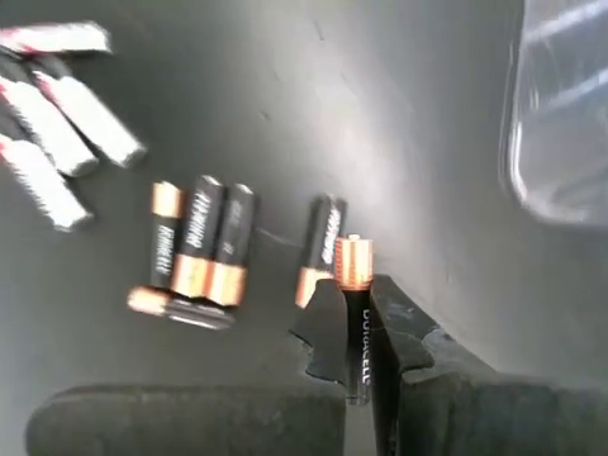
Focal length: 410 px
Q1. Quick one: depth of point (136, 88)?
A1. The depth is 17.9 cm.

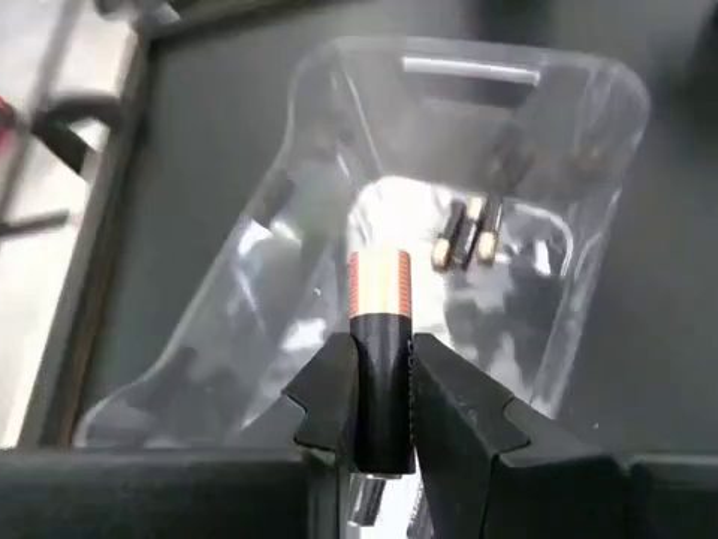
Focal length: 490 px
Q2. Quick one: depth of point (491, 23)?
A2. The depth is 38.4 cm.

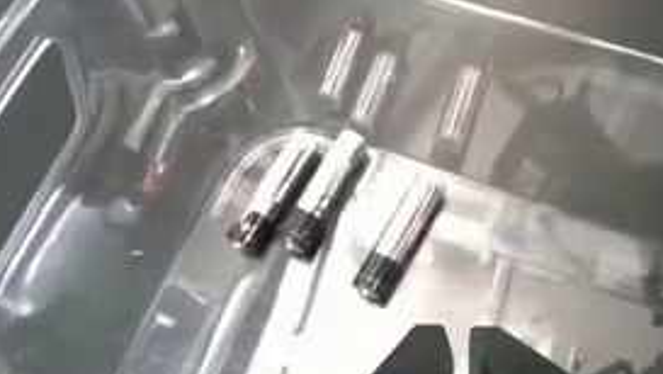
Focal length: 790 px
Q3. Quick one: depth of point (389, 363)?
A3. The depth is 8.9 cm.

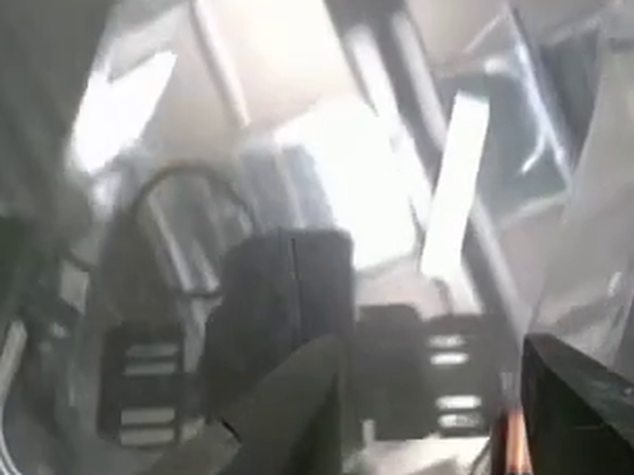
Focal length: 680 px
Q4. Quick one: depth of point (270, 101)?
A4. The depth is 17.4 cm.

